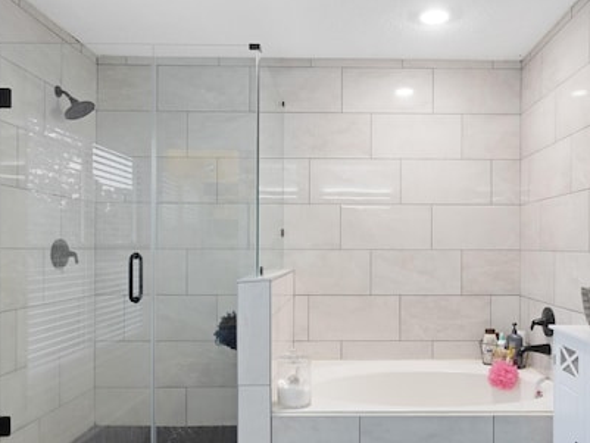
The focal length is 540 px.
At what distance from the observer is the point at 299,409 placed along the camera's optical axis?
2.48 metres

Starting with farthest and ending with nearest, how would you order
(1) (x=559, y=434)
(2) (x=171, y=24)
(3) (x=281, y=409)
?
(2) (x=171, y=24) → (3) (x=281, y=409) → (1) (x=559, y=434)

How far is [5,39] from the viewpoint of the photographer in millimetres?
2743

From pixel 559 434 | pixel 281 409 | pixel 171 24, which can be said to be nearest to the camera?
pixel 559 434

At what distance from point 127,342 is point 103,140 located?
95cm

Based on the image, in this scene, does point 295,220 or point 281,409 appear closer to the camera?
point 281,409

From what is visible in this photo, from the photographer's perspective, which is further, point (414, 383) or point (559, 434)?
point (414, 383)

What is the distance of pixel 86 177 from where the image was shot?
8.64 ft

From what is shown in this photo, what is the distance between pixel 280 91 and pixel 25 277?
1.83 metres

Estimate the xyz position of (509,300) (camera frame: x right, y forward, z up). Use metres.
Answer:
(1.40, 3.39, -0.52)

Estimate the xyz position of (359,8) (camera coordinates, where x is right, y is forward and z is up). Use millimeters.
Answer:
(334, 2763, 1084)

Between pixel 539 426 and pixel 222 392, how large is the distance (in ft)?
4.81

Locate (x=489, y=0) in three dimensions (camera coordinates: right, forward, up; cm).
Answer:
(96, 262, 109)

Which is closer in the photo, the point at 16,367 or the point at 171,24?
the point at 16,367

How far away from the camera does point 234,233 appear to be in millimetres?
2556

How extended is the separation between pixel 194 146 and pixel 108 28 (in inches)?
43.8

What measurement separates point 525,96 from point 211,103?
204 centimetres

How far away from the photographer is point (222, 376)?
254 centimetres

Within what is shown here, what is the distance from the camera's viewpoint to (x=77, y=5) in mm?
2892

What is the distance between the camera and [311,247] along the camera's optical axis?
3.51 metres

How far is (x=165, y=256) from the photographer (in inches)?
101

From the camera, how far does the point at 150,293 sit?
258cm

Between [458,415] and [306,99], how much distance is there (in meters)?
2.15
